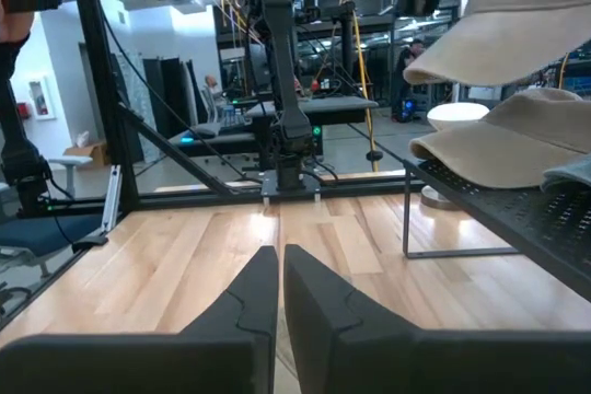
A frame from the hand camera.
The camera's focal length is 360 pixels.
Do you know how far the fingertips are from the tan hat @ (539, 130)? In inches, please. From the fingertips, the distance to the tan hat @ (539, 130) comes to 13.4 in.
